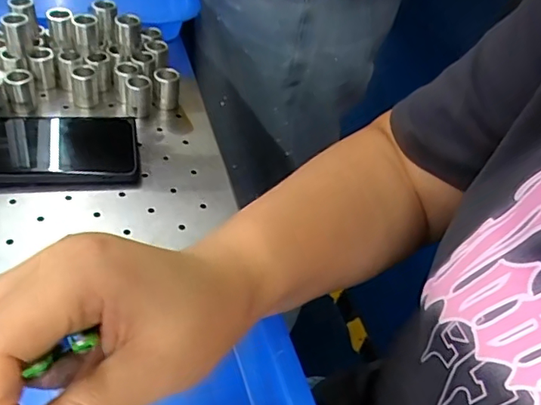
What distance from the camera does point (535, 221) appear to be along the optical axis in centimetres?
21.9

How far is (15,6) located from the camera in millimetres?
449

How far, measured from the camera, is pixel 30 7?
458 mm

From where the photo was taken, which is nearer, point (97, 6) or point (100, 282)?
point (100, 282)

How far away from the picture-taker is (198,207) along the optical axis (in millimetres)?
388

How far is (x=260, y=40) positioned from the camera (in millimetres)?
599

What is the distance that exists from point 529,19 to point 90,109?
1.124 ft

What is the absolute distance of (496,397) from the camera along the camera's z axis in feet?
0.700

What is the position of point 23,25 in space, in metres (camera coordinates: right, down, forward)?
(-0.216, -0.154, 0.435)

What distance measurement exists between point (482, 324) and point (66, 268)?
17.1 centimetres

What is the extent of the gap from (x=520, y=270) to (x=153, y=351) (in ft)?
0.490

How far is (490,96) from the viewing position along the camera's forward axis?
272mm

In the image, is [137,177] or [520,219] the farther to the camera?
[137,177]

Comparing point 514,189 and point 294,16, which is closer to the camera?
point 514,189

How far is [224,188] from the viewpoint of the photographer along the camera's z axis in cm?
40.7

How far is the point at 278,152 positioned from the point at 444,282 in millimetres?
463

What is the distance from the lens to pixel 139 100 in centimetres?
44.2

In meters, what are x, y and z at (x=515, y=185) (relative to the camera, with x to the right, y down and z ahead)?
(0.105, -0.007, 0.238)

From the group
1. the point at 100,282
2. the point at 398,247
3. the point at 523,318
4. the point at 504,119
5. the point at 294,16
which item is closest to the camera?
the point at 100,282

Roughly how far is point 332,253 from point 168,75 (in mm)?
263

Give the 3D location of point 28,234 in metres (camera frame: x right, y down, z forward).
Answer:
(-0.169, 0.023, 0.339)

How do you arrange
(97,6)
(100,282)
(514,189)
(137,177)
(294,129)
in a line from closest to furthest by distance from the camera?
1. (100,282)
2. (514,189)
3. (137,177)
4. (97,6)
5. (294,129)

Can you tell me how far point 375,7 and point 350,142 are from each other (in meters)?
0.307
